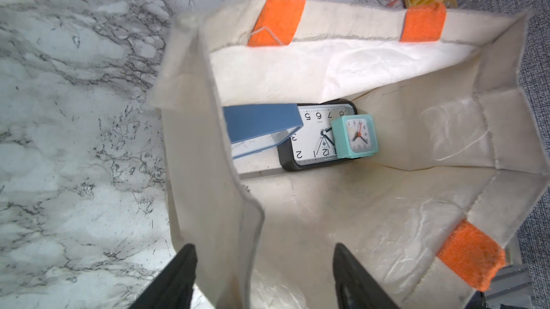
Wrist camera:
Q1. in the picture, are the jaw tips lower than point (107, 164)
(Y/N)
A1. Y

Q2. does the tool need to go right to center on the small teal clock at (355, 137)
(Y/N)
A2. Y

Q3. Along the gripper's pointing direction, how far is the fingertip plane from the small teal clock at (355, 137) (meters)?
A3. 0.221 meters

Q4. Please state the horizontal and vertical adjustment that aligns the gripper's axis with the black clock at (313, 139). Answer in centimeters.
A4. right by 8.5 centimeters and down by 6.7 centimeters

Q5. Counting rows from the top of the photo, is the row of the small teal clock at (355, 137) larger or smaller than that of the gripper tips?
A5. smaller

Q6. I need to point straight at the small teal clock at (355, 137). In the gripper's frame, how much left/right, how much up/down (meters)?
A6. right by 0.144 meters and down by 0.056 meters

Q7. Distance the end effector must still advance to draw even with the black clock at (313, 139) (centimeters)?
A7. 23.3 centimeters

